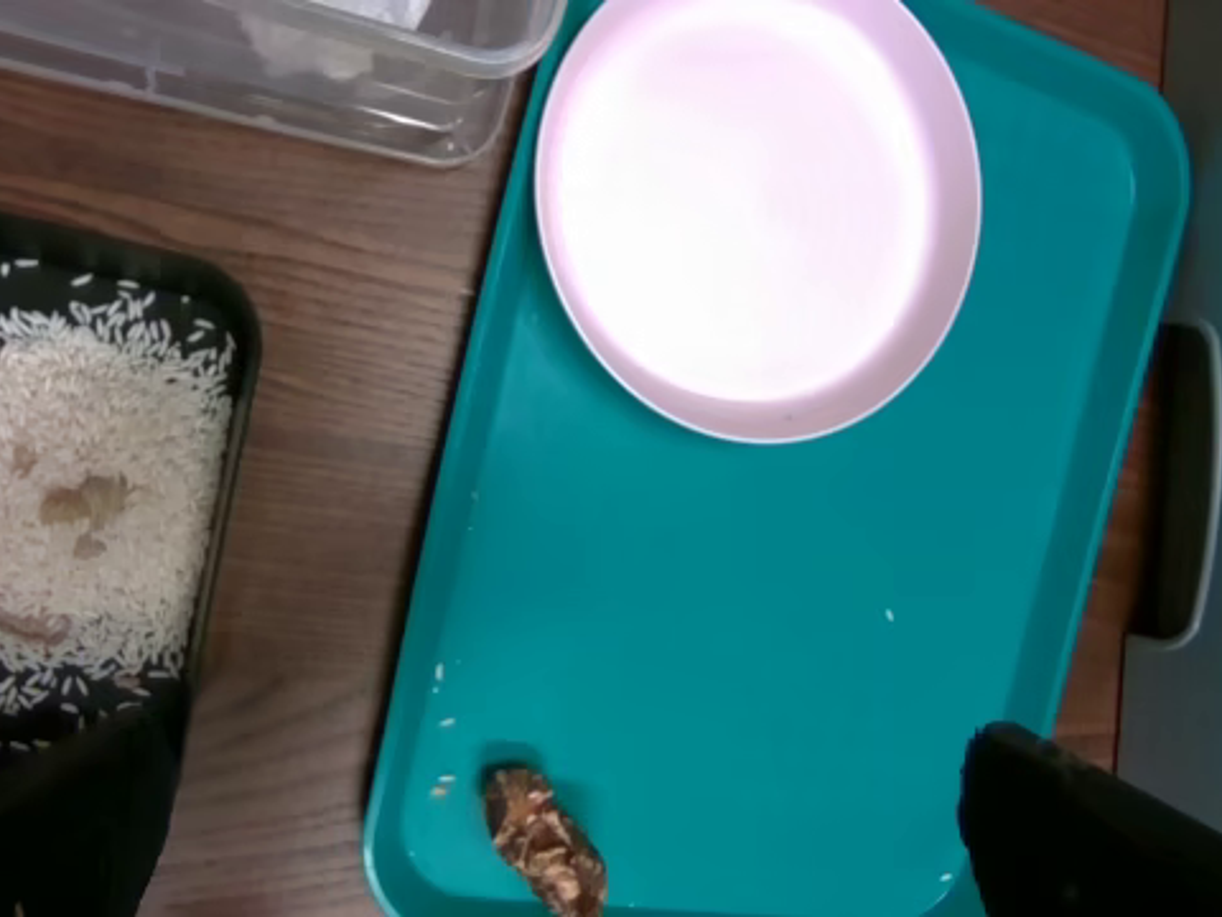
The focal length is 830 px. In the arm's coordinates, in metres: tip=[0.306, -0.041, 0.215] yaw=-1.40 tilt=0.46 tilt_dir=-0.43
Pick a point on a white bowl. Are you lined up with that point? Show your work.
White bowl: pixel (757, 169)
Spot straight below the gripper: (404, 505)
Gap right in the picture ≈ 0.137 m
Gap up in the picture ≈ 0.132 m
Picture right, in the arm's axes = (cos(yaw), sin(yaw)) = (cos(-1.40), sin(-1.40)) = (0.170, -0.985)
Picture up, in the arm's axes = (-sin(yaw), cos(yaw)) = (0.985, 0.170)
Move = gap right * picture right + gap up * picture up = 0.137 * (0.170, -0.985) + 0.132 * (0.985, 0.170) = (0.153, -0.113) m
New position = tip + move = (0.306, -0.041) + (0.153, -0.113) = (0.459, -0.154) m
Length of the move = sqrt(0.153^2 + (-0.113)^2) = 0.190 m
Lined up (within 0.02 m)? 0.190 >= 0.02, so no
